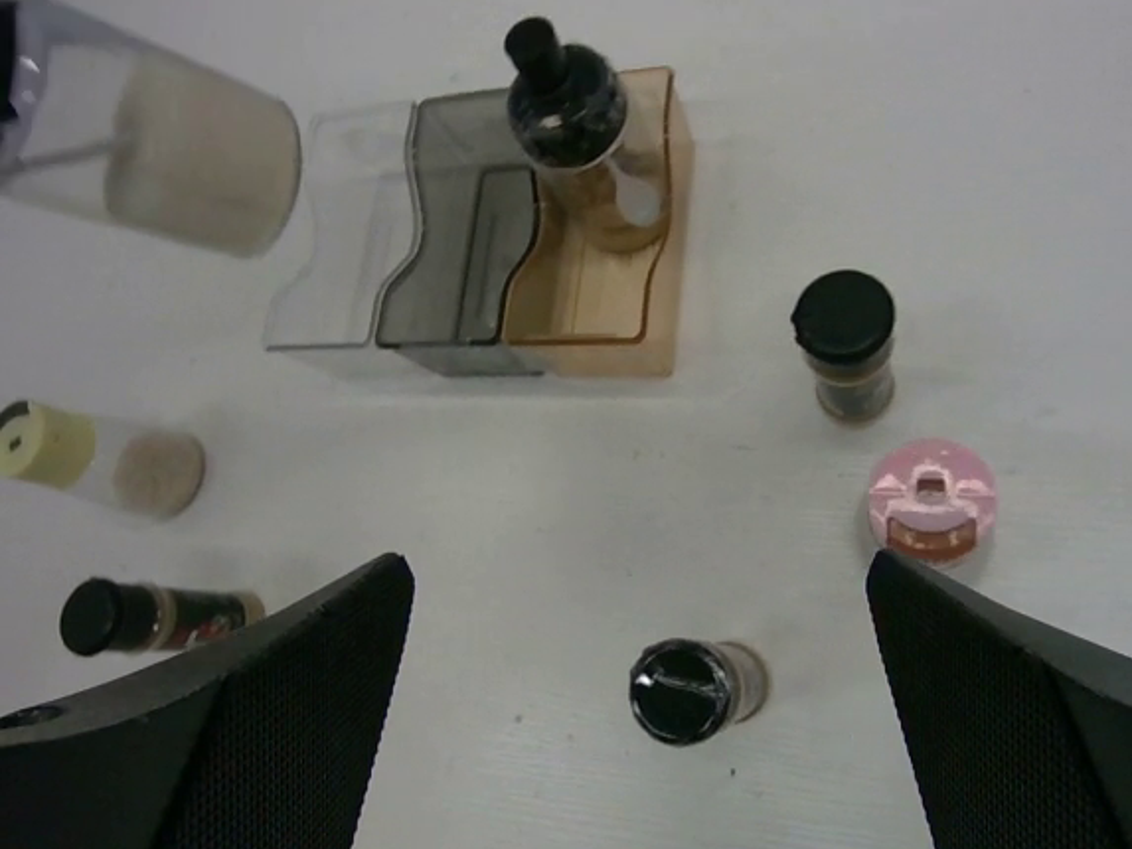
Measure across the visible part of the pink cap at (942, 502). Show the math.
Real size ≈ 4.6 cm
Endpoints: (871, 479), (995, 520)
Apparent size = √((995 - 871)² + (520 - 479)²) = 131 px
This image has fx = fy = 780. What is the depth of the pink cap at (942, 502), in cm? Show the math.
Depth = focal length × real size / apparent size = 780 × 4.6 / 131 = 27.4 cm
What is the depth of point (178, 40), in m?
0.66
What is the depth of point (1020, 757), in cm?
9.0
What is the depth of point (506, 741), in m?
0.43
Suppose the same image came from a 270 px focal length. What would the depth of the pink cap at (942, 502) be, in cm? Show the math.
Depth = focal length × real size / apparent size = 270 × 4.6 / 131 = 9.5 cm
